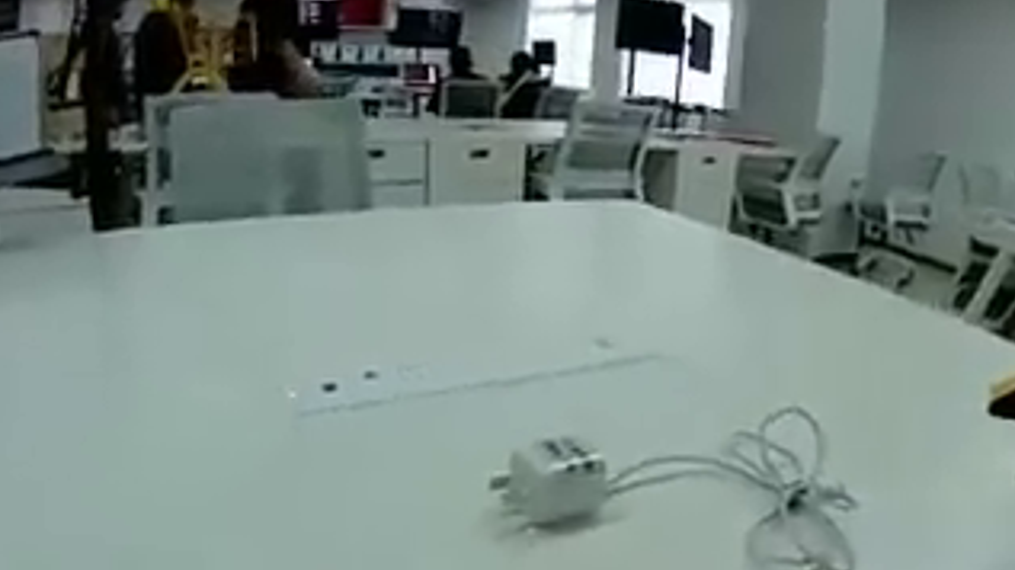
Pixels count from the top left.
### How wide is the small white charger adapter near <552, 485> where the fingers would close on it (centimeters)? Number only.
5.2

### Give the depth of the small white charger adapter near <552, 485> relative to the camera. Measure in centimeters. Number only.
31.8

